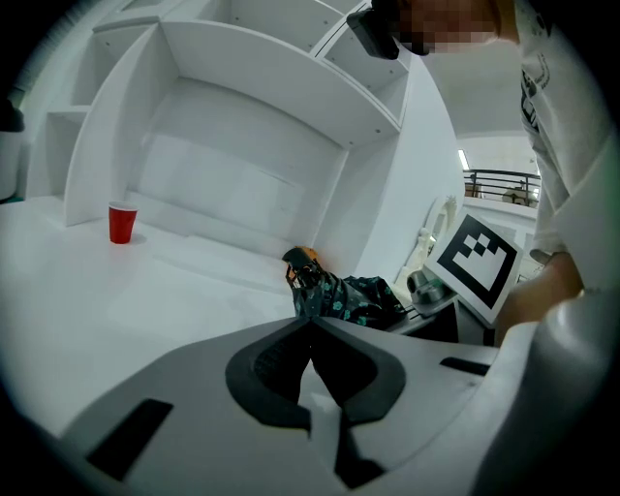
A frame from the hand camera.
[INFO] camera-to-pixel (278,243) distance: 53.7 centimeters
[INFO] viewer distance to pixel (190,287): 21.5 centimeters
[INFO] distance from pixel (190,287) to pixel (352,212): 45.3 centimeters
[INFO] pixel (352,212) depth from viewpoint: 44.4 centimeters
